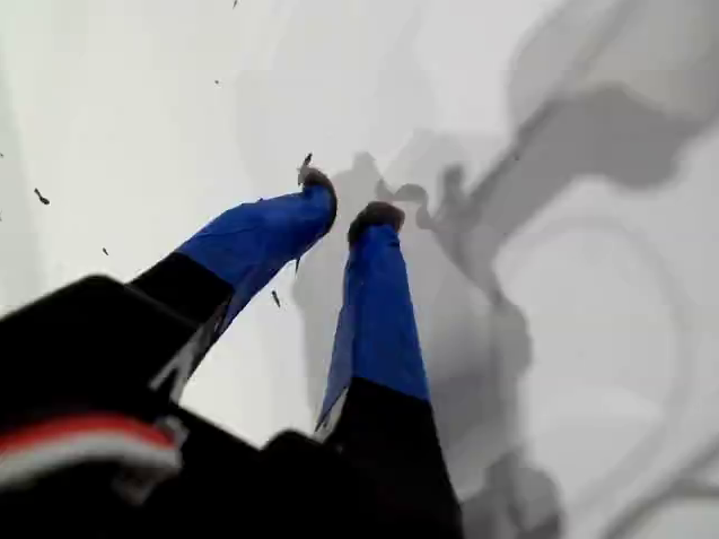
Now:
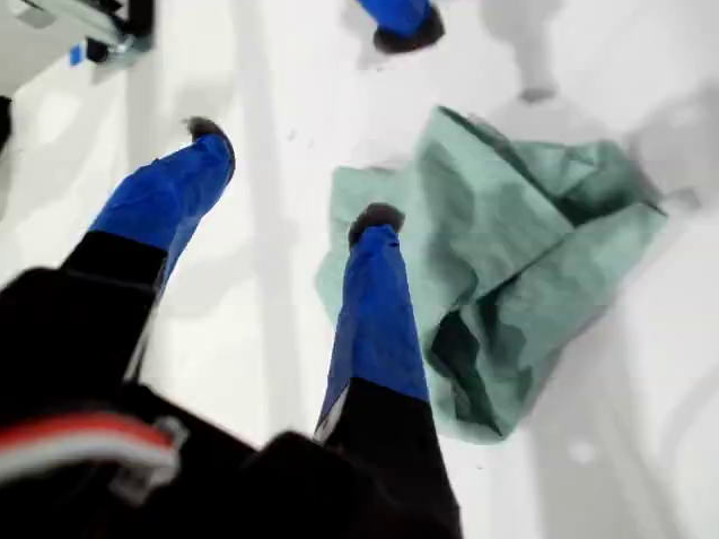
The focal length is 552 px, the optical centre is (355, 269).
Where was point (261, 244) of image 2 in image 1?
out of view
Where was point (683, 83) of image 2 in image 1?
out of view
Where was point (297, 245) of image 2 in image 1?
out of view
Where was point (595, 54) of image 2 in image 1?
out of view
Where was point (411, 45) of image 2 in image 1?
out of view
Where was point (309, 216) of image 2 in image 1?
out of view
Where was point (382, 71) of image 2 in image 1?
out of view
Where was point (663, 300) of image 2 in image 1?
out of view
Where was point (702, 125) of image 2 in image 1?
out of view
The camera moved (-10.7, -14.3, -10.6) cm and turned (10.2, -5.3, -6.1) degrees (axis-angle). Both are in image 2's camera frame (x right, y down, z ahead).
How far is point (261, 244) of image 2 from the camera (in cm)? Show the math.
Match in image 1: out of view, so can't triangulate
Depth ≈ 41.6 cm
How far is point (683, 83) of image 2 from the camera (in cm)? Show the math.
Match in image 1: out of view, so can't triangulate
Depth ≈ 26.1 cm
